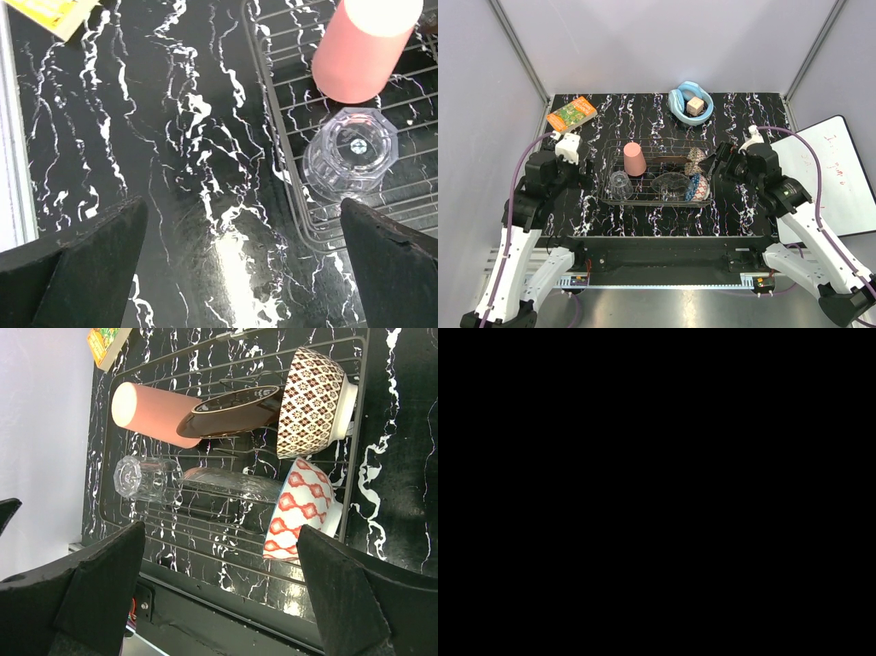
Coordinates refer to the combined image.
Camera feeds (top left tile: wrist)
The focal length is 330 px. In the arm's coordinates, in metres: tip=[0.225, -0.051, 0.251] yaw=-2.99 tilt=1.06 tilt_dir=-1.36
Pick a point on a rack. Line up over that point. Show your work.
Rack: pixel (265, 88)
Going straight down, the gripper lands at: (268, 215)
Offset right in the image: about -0.002 m
Offset up in the image: about 0.156 m
Image right, in the arm's axes = (cos(yaw), sin(yaw)) = (cos(-2.99), sin(-2.99)) = (-0.989, -0.151)
Image up, in the arm's axes = (-sin(yaw), cos(yaw)) = (0.151, -0.989)
Move = offset right * image right + offset up * image up = -0.002 * (-0.989, -0.151) + 0.156 * (0.151, -0.989) = (0.026, -0.154) m
Goal = tip + move = (0.225, -0.051) + (0.026, -0.154) = (0.251, -0.205) m
Length of the move = sqrt(0.026^2 + (-0.154)^2) = 0.156 m
Already lined up (within 0.02 m)? 0.156 >= 0.02, so no
